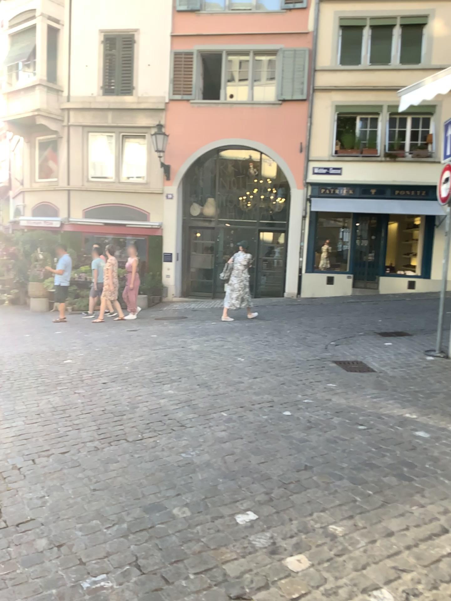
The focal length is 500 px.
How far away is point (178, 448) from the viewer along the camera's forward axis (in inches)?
136

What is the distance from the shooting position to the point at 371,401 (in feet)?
14.9

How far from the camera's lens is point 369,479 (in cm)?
292

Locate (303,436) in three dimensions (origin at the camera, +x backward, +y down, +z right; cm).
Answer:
(-364, 105, 58)

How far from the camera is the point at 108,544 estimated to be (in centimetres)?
227

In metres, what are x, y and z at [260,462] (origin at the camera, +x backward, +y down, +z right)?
(-3.17, 1.08, 0.23)

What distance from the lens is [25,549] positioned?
2256 mm

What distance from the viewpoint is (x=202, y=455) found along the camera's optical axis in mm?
3303

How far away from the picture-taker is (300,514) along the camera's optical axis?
8.22 feet

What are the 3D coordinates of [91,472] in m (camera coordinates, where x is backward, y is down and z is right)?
(-3.08, 1.11, -0.83)

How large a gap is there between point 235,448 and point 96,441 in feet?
3.34

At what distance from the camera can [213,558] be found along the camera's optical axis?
2141 mm

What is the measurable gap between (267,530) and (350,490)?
0.65 m

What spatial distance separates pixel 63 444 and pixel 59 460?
0.29 metres

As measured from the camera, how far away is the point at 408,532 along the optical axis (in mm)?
2309
